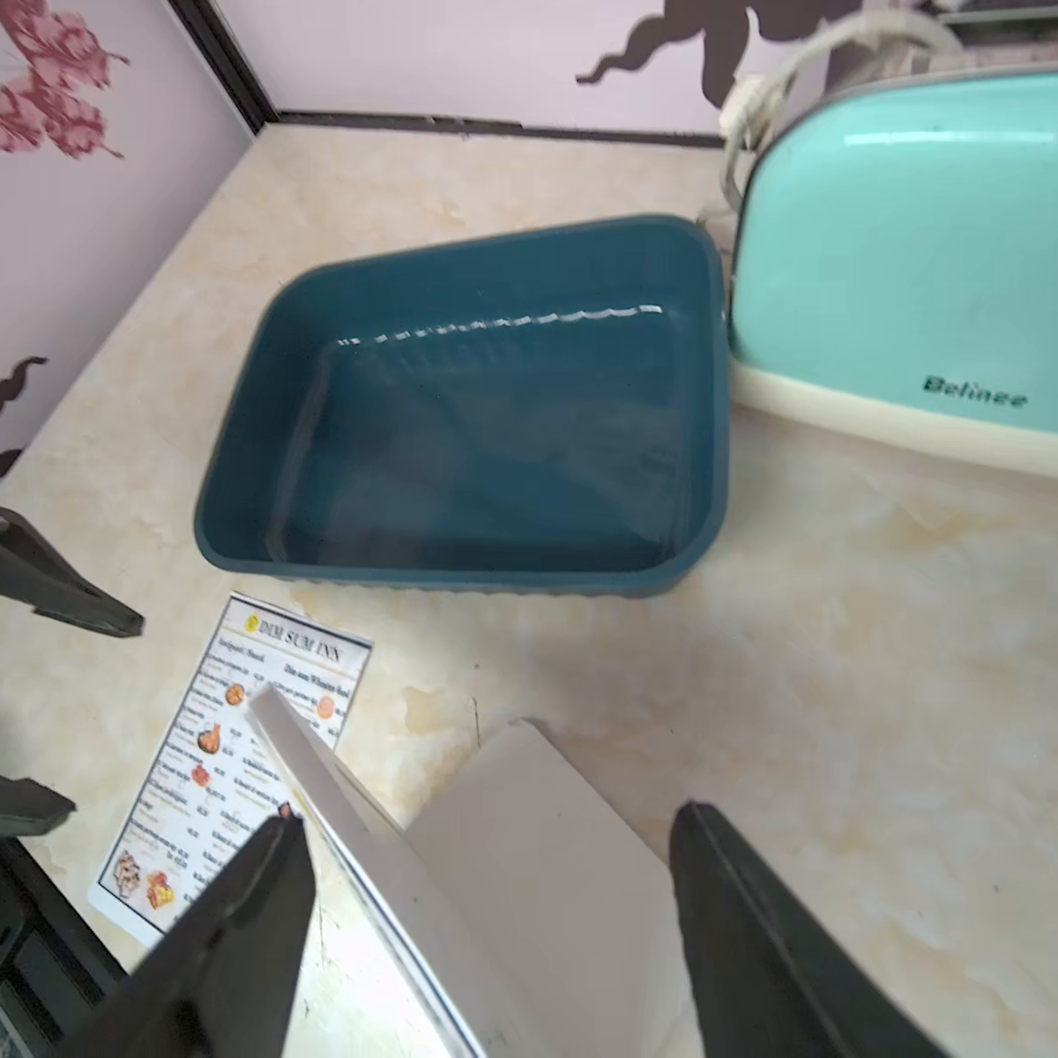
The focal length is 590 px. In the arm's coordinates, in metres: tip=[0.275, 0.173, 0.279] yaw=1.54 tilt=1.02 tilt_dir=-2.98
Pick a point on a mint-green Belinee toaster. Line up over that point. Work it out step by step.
Mint-green Belinee toaster: at (1049, 248)
Spot straight below the gripper: (643, 873)
Offset right in the picture ≈ 0.197 m
Offset up in the picture ≈ 0.200 m
Picture right, in the arm's axes = (cos(yaw), sin(yaw)) = (cos(1.54), sin(1.54)) = (0.031, 1.000)
Picture up, in the arm's axes = (-sin(yaw), cos(yaw)) = (-1.000, 0.031)
Move = offset right × picture right + offset up × picture up = 0.197 × (0.031, 1.000) + 0.200 × (-1.000, 0.031) = (-0.194, 0.203) m
New position = tip + move = (0.275, 0.173) + (-0.194, 0.203) = (0.081, 0.376) m
Length of the move = √((-0.194)² + 0.203²) = 0.281 m
Lined up before the move (within 0.02 m)? 0.281 ≥ 0.02, so no
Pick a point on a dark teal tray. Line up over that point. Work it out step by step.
Dark teal tray: at (479, 416)
Spot straight below the gripper: (643, 873)
Offset right in the picture ≈ -0.091 m
Offset up in the picture ≈ 0.292 m
Picture right, in the arm's axes = (cos(yaw), sin(yaw)) = (cos(1.54), sin(1.54)) = (0.031, 1.000)
Picture up, in the arm's axes = (-sin(yaw), cos(yaw)) = (-1.000, 0.031)
Move = offset right × picture right + offset up × picture up = -0.091 × (0.031, 1.000) + 0.292 × (-1.000, 0.031) = (-0.295, -0.082) m
New position = tip + move = (0.275, 0.173) + (-0.295, -0.082) = (-0.020, 0.091) m
Length of the move = √((-0.295)² + (-0.082)²) = 0.306 m
Lined up before the move (within 0.02 m)? 0.306 ≥ 0.02, so no
